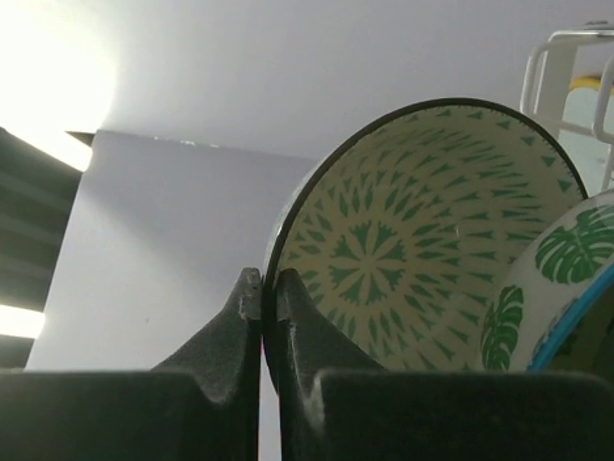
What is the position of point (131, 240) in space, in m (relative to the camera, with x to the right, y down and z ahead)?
(-0.283, 0.016, 0.813)

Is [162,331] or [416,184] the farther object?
[162,331]

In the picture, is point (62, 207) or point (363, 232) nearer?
point (363, 232)

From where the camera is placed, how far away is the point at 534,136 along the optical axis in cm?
16.8

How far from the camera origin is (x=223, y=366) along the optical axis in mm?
80

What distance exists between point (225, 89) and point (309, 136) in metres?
0.126

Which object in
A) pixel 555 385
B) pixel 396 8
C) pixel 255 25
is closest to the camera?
pixel 555 385

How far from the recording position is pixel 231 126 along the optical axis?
26.90 inches

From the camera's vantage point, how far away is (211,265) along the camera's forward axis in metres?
0.752

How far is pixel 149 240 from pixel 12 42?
1.115 ft

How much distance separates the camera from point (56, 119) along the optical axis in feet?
2.870

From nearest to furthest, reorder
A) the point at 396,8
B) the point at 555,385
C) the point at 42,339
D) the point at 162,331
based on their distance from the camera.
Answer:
the point at 555,385, the point at 396,8, the point at 162,331, the point at 42,339

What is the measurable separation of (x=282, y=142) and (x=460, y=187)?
1.721 ft

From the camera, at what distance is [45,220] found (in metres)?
2.005

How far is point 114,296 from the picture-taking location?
802 millimetres

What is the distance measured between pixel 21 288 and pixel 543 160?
2172 mm

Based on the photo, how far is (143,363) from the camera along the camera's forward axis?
757mm

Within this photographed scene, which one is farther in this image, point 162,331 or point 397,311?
point 162,331

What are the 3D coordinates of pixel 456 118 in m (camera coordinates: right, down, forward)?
(0.047, -0.035, 0.164)

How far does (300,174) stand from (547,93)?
51.8 centimetres

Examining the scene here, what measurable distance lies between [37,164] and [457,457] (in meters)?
2.205

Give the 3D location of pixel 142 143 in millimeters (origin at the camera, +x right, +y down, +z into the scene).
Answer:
(-276, -146, 842)

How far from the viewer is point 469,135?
17.1cm
